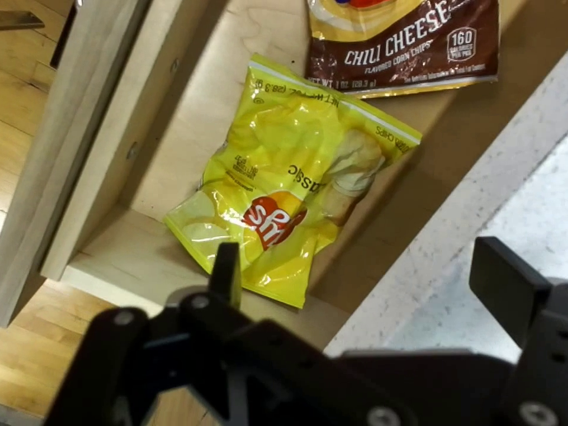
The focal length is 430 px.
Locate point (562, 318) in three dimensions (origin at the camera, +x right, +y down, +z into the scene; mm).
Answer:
(64, 24, 101)

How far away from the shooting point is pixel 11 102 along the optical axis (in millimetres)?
982

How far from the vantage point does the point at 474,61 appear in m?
0.276

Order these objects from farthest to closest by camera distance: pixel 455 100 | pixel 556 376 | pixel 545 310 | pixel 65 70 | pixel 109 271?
pixel 455 100 > pixel 109 271 > pixel 65 70 > pixel 545 310 > pixel 556 376

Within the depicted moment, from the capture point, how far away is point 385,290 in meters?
0.220

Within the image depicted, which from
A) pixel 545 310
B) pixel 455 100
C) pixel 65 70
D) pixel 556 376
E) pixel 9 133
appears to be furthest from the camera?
pixel 9 133

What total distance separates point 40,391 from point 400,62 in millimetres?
1575

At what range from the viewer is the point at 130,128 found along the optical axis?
215mm

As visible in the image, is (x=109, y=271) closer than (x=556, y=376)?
No

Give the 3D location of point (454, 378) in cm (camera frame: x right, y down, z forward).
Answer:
(3.5, 3.4, 9.1)

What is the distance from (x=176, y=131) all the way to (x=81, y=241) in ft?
0.330

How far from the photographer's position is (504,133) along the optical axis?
0.194 m

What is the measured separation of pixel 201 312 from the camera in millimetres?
111

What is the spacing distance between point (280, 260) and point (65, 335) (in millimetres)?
1235

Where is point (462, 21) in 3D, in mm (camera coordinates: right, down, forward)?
(110, -118, 270)

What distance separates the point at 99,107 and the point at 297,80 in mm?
118

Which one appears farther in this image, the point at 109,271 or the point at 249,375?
the point at 109,271

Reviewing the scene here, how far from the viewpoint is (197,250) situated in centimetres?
29.5

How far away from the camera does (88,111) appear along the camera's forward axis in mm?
187

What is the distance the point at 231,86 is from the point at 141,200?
0.111 m

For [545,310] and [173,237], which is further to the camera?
[173,237]

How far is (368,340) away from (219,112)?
18.2cm

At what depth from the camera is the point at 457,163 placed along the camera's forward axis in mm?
319
